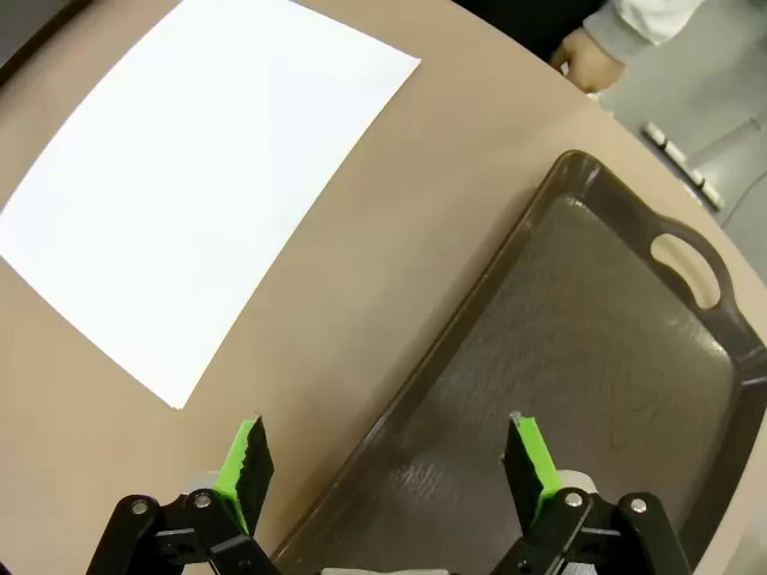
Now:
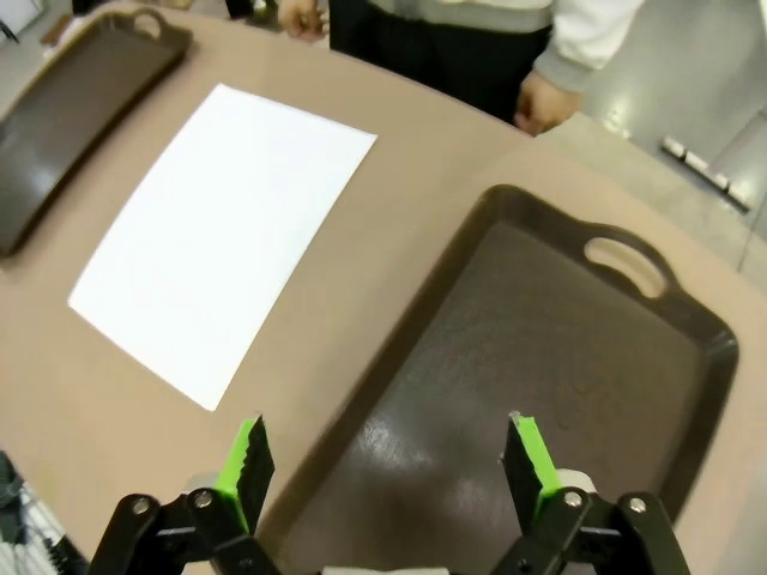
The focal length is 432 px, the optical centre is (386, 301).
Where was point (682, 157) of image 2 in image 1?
[662, 145]
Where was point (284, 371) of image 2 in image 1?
[285, 360]
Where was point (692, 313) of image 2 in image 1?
[737, 330]
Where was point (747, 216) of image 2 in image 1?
[718, 214]
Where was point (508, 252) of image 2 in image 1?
[574, 233]
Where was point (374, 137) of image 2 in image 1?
[416, 61]
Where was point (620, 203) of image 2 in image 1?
[678, 196]
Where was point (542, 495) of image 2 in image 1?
on the gripper
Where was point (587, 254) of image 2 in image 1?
[652, 250]
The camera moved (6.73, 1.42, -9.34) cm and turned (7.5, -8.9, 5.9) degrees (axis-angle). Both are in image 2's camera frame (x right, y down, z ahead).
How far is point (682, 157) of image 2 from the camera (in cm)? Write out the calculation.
In image 1: (662, 145)
Lens distortion: too large to triangulate
Estimated depth ≈ 149.1 cm
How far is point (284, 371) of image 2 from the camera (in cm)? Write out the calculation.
In image 1: (285, 360)
Lens distortion: small
With the camera's turn undone = (285, 360) rotated by (-7.5, 8.9, -5.9) degrees = (361, 424)
Parallax in x = 361 - 284 = 77 px
Pixels from centre = 361 - 386 = -25 px
Depth = (focal length × move right - pixels from centre × move ahead) / parallax = (432 × 6.73 - (-25) × (-9.34)) / 77 = (2907.36 - 233.5) / 77 = 2673.86 / 77 = 34.7 cm
